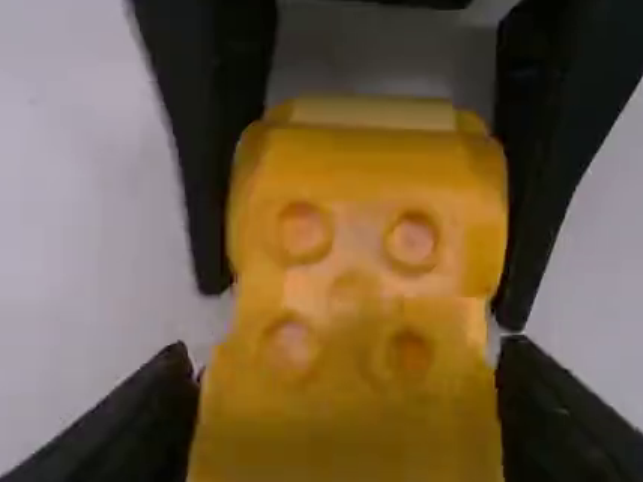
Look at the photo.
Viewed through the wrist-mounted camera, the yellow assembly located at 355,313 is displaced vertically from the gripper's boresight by 0.6 cm up.
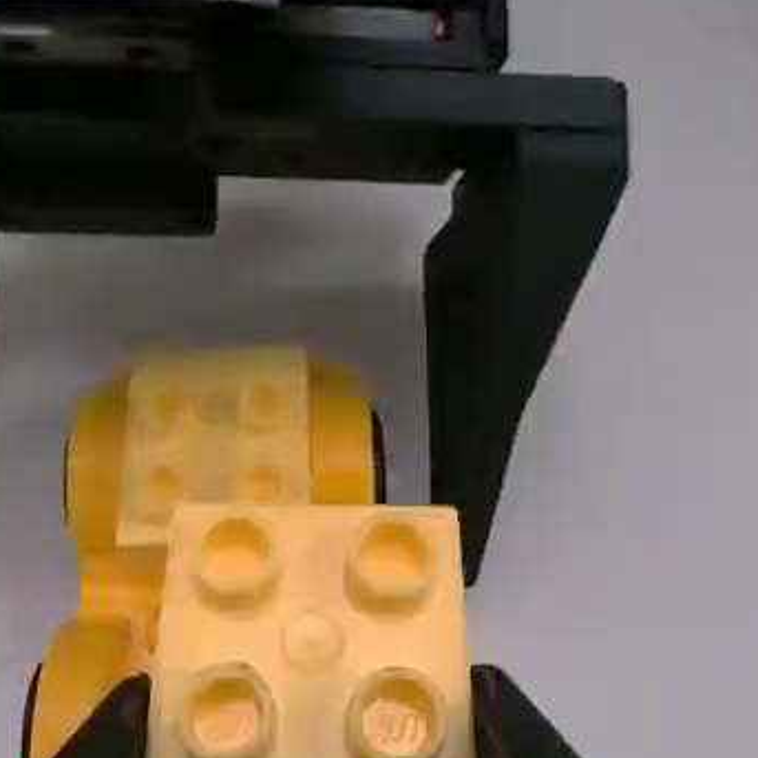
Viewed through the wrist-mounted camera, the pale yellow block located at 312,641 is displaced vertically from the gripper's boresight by 1.3 cm up.
